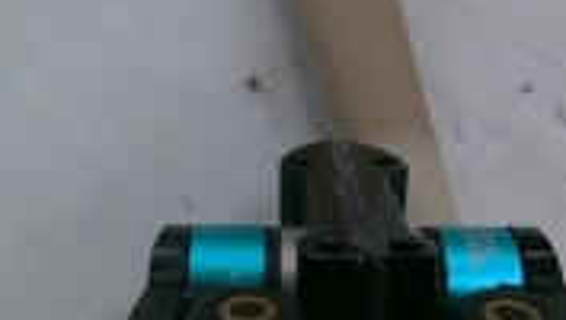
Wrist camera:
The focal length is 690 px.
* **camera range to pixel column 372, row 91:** 0.10 m
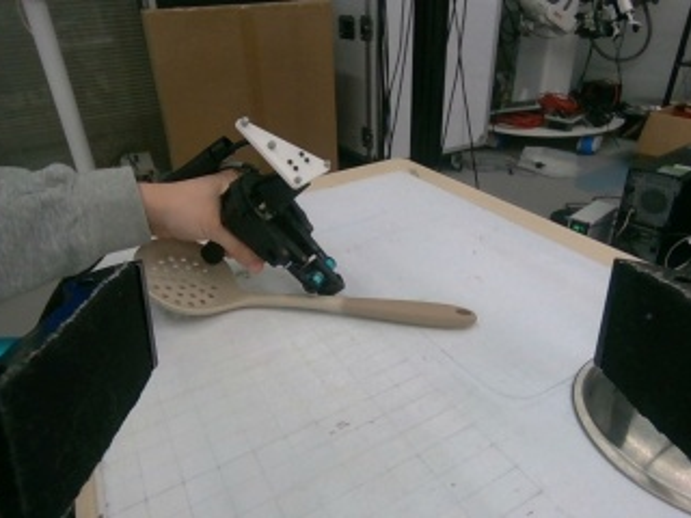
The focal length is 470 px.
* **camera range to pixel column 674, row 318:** 0.08 m
